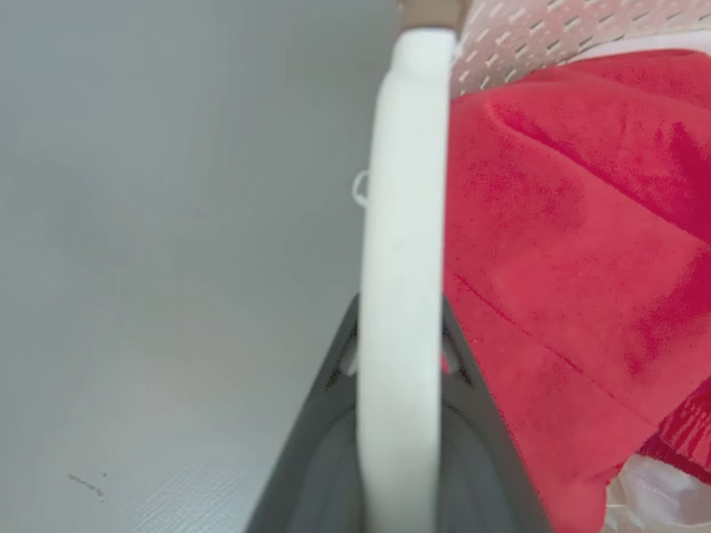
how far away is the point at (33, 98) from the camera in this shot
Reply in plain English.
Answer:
Roughly 22.4 cm.
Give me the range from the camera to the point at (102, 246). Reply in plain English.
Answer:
That's 22.8 cm.
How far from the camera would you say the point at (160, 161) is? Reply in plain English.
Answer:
It's roughly 22.6 cm from the lens.
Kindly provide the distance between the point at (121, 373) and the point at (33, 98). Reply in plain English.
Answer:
The distance is about 11.7 cm.
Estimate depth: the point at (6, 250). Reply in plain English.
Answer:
22.8 cm.
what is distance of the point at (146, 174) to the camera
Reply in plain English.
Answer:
Estimated at 22.6 cm.
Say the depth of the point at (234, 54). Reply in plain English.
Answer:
I'd estimate 22.4 cm.
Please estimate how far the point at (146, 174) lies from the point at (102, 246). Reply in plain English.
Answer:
Around 3.5 cm.
